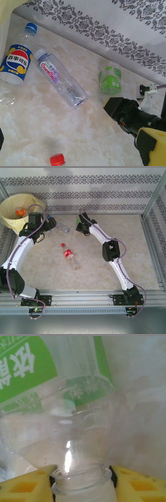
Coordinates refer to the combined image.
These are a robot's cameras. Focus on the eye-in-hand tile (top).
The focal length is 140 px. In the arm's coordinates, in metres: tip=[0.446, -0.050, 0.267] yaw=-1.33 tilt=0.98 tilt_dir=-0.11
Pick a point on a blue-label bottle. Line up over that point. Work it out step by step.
Blue-label bottle: at (15, 65)
Where the gripper would land: (17, 143)
Offset right in the image: about -0.037 m
Offset up in the image: about 0.152 m
Image right, in the arm's axes = (cos(yaw), sin(yaw)) = (cos(-1.33), sin(-1.33)) = (0.238, -0.971)
Image up, in the arm's axes = (-sin(yaw), cos(yaw)) = (0.971, 0.238)
Move = offset right * image right + offset up * image up = -0.037 * (0.238, -0.971) + 0.152 * (0.971, 0.238) = (0.139, 0.072) m
Target = tip + move = (0.446, -0.050) + (0.139, 0.072) = (0.585, 0.022) m
Length of the move = sqrt(0.139^2 + 0.072^2) = 0.157 m
Lined up before the move (within 0.02 m)? 0.157 >= 0.02, so no
